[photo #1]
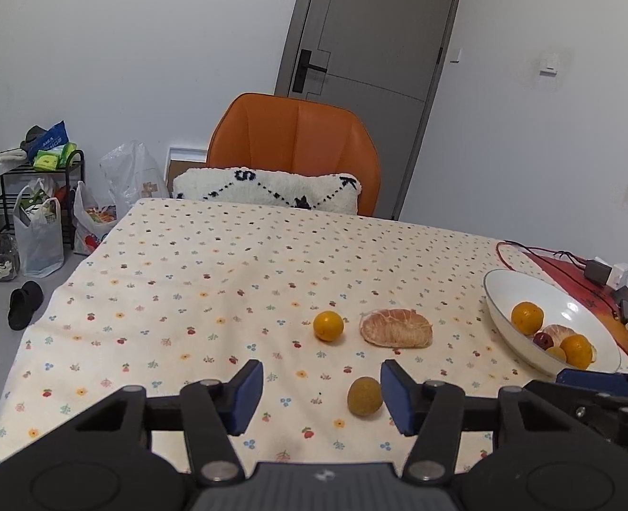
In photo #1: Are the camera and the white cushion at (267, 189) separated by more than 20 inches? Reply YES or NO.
YES.
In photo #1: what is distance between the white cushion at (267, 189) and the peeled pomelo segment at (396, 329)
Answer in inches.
23.0 inches.
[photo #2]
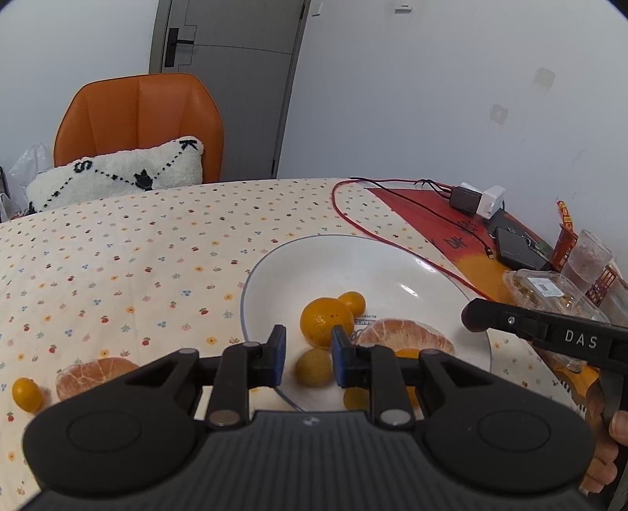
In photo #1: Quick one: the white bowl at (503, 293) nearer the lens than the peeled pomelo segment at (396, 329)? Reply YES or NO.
NO.
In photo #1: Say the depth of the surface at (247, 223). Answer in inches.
18.6 inches.
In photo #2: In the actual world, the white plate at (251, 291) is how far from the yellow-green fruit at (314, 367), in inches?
2.8 inches.
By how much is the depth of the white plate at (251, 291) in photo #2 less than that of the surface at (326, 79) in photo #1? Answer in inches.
58.5 inches.
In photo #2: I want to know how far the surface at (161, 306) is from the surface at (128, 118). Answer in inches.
26.8 inches.
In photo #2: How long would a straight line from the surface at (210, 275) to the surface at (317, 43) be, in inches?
63.7 inches.
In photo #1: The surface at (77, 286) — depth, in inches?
10.7 inches.
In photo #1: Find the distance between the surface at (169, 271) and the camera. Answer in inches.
13.0 inches.
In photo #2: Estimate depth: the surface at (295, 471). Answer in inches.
1.7 inches.
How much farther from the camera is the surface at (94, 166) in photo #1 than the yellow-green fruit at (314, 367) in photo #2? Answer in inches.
56.8 inches.
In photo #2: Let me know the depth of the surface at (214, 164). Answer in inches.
28.8 inches.
